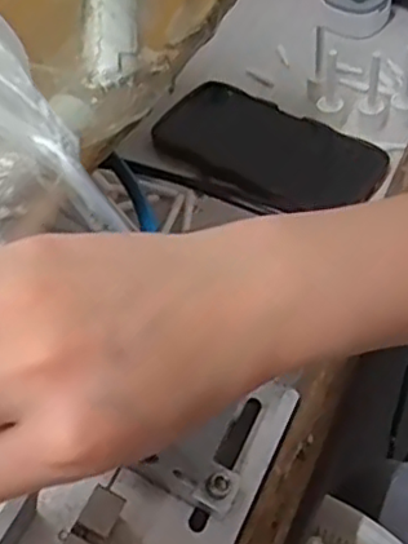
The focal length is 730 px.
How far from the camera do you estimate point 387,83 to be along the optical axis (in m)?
0.588

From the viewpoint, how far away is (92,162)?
0.332 meters

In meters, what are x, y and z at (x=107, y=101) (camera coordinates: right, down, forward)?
(-0.044, -0.078, 0.336)

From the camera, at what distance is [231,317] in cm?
21.5

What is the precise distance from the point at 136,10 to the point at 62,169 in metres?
0.158

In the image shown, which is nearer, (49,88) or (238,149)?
(49,88)

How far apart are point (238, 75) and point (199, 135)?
89 mm

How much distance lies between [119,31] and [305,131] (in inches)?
8.45

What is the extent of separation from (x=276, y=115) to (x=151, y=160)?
0.102m

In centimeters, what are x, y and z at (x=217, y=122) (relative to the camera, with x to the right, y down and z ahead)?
(1.0, -11.4, 55.6)

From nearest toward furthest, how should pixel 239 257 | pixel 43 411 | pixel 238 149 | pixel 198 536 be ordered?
pixel 43 411 < pixel 239 257 < pixel 198 536 < pixel 238 149

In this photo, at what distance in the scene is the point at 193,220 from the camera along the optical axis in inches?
20.22

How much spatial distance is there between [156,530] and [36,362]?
0.185m

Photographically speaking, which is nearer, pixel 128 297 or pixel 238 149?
pixel 128 297

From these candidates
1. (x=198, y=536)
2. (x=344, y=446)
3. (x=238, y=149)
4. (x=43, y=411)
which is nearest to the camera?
(x=43, y=411)

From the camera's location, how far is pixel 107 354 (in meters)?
0.198

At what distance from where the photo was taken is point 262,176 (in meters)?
0.525

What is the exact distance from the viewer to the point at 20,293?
203 mm

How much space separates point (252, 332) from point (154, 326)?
0.103 feet

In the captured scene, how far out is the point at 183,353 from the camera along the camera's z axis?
0.683 ft

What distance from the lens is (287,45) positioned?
623mm

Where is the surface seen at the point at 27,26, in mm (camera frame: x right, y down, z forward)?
(-96, -134, 400)
